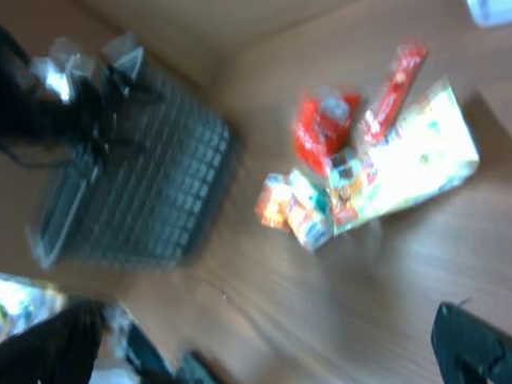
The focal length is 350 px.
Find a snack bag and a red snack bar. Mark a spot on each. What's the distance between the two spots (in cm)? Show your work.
Snack bag: pixel (328, 110), depth ~ 54.6 cm
Red snack bar: pixel (384, 108), depth ~ 50.8 cm
Difference in the image plane ~ 7.7 cm
Depth difference = 54.6 - 50.8 = 3.8 cm
Total distance = sqrt(difference in the image plane**2 + depth difference**2) = sqrt(7.7**2 + 3.8**2) = 8.6 cm
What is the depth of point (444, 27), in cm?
49.3
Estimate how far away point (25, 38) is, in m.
0.796
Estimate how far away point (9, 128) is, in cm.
35.8
